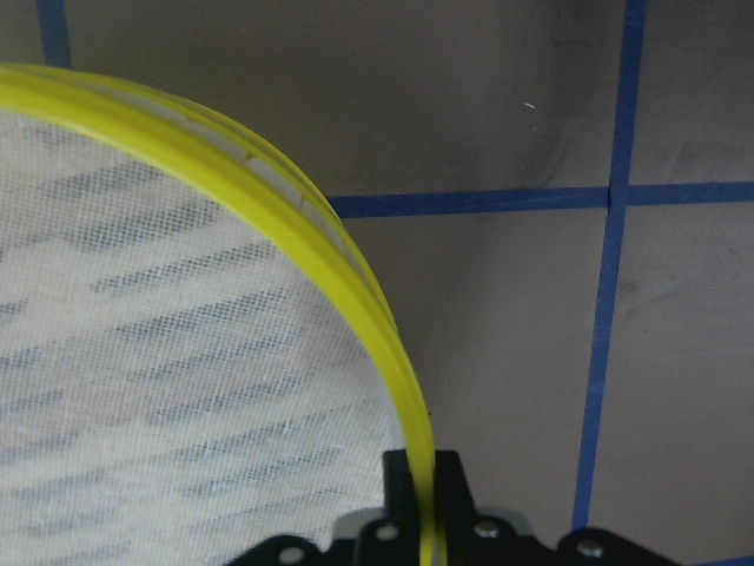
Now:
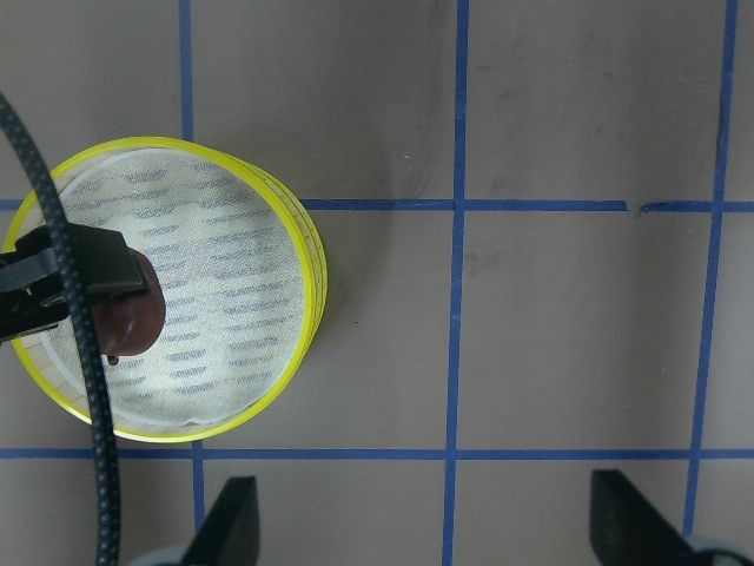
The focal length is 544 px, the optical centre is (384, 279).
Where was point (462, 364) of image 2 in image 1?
[602, 461]
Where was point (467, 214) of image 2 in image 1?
[630, 211]
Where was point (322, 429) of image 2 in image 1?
out of view
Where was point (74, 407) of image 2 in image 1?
out of view
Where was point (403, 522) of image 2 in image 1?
out of view
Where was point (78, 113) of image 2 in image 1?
out of view
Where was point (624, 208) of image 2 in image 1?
out of view
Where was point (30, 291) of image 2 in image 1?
moved
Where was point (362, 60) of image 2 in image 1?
out of view
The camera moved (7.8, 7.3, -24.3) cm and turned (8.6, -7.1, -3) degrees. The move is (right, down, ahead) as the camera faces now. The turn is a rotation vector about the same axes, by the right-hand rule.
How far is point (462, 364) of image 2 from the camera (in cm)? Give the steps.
In image 1: (602, 461)
Lens distortion: small
Without the rotation = (602, 461) rotated by (-8.6, 7.1, 3) degrees = (690, 587)
Disparity in x = 690 − 462 = 228 px
Pixels from centre = 690 − 384 = 306 px
Depth = (focal length × move right − pixels from centre × move ahead) ÷ disparity = (544 × 7.8 − 306 × (-24.3)) ÷ 228 = (4243.2 − (-7435.8)) ÷ 228 = 11679 ÷ 228 = 51.2 cm
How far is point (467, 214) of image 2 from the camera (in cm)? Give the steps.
In image 1: (630, 211)
Lens distortion: small
Without the rotation = (630, 211) rotated by (-8.6, 7.1, 3) degrees = (716, 307)
Disparity in x = 716 − 467 = 249 px
Pixels from centre = 716 − 384 = 332 px
Depth = (focal length × move right − pixels from centre × move ahead) ÷ disparity = (544 × 7.8 − 332 × (-24.3)) ÷ 249 = (4243.2 − (-8067.6)) ÷ 249 = 12310.8 ÷ 249 = 49.4 cm
